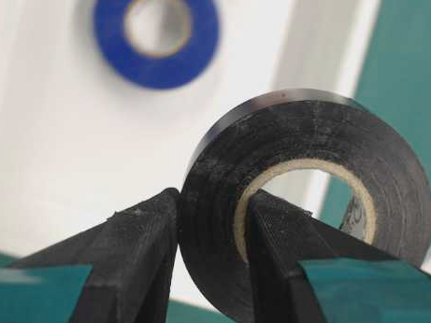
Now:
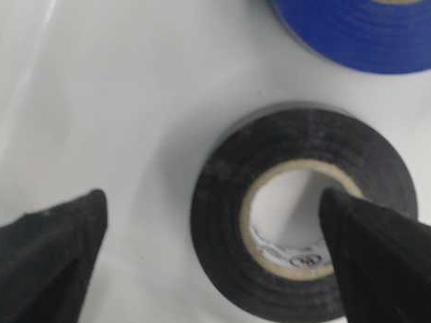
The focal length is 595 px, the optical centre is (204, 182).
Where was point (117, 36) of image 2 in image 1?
[38, 90]
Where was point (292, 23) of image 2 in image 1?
[117, 72]
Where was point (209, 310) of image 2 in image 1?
hidden
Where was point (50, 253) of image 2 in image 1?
on the gripper
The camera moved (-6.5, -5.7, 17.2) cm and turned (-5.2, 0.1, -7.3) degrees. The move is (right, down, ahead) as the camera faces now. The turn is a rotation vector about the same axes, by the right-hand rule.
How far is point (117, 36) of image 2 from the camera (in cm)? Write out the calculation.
Same point in image 1: (38, 90)
Lens distortion: small
Corrected for the turn = (38, 90) rotated by (5.2, -0.1, 7.3) degrees = (50, 13)
Shift in x = 50 − 117 = -67 px
Pixels from centre = 50 − 204 = -154 px
Depth = (focal length × move right − pixels from centre × move ahead) ÷ shift = (595 × (-6.5) − (-154) × 17.2) ÷ (-67) = (-3867.5 − (-2648.8)) ÷ (-67) = -1218.7 ÷ (-67) = 18.2 cm
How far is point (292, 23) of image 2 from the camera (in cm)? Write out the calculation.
Same point in image 1: (117, 72)
Lens distortion: small
Corrected for the turn = (117, 72) rotated by (5.2, -0.1, 7.3) degrees = (133, 5)
Shift in x = 133 − 292 = -159 px
Pixels from centre = 133 − 204 = -71 px
Depth = (focal length × move right − pixels from centre × move ahead) ÷ shift = (595 × (-6.5) − (-71) × 17.2) ÷ (-159) = (-3867.5 − (-1221.2)) ÷ (-159) = -2646.3 ÷ (-159) = 16.6 cm
